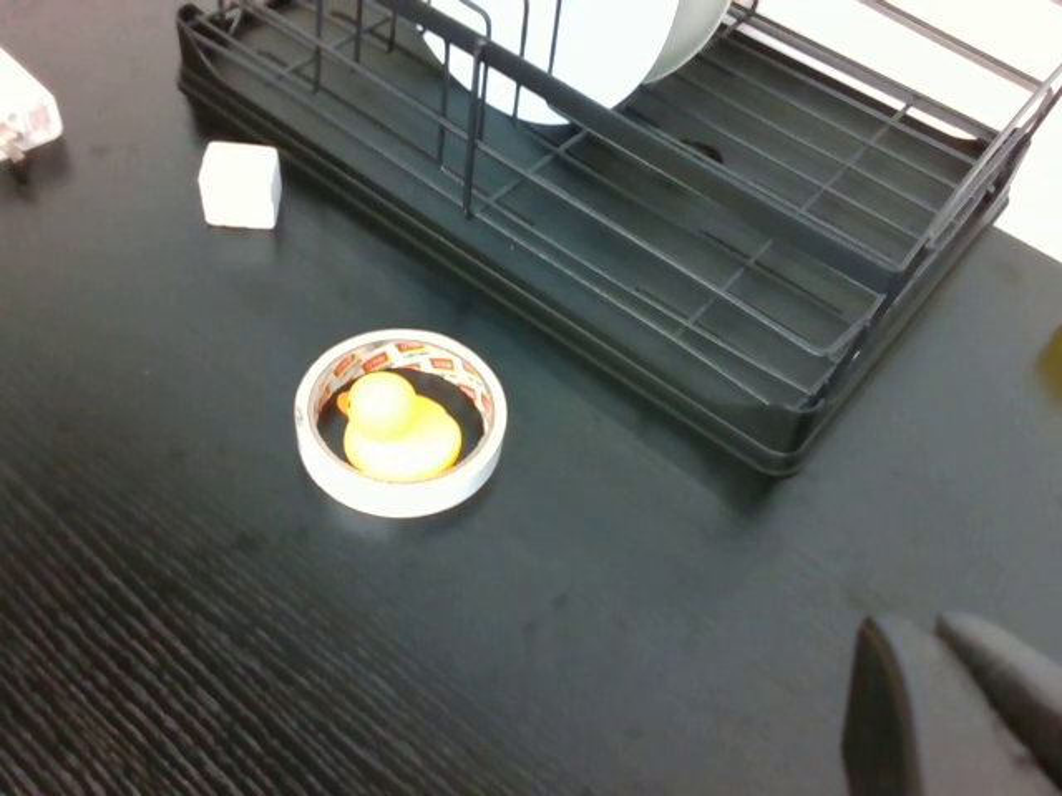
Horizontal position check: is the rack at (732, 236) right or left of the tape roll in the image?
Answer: Right.
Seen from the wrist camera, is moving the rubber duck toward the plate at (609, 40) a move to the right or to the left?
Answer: Right.
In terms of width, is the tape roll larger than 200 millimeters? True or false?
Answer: False.
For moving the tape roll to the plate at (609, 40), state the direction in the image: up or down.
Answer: Up.
